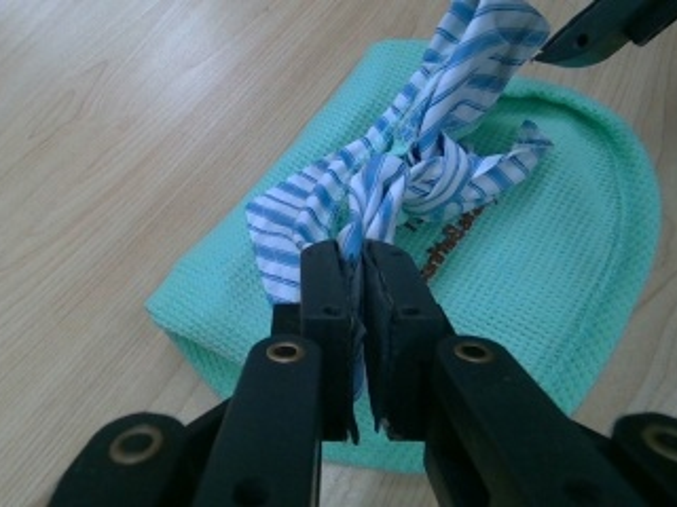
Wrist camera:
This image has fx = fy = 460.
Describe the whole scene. A black two-jawed gripper holds part of a knotted blue and white striped cloth over a teal textured fabric item with a rounded end. Another dark tool tip touches the striped cloth near the top right. Everything rests on a light wood-grain surface.
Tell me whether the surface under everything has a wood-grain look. Yes, it does.
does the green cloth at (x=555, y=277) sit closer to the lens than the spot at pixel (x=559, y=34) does no
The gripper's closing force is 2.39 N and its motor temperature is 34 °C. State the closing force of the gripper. The gripper's closing force is 2.39 N.
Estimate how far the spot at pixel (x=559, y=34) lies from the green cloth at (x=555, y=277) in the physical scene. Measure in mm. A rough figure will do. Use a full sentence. The segment joining the green cloth at (x=555, y=277) and the spot at pixel (x=559, y=34) has a length of 85 mm.
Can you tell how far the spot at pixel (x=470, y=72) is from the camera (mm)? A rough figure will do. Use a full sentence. The estimated depth of the spot at pixel (x=470, y=72) from the camera is 125 mm.
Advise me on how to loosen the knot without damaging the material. Hold one side of the knot steady and gently work the other strand loose with a soft grip, rather than yanking on the ends.
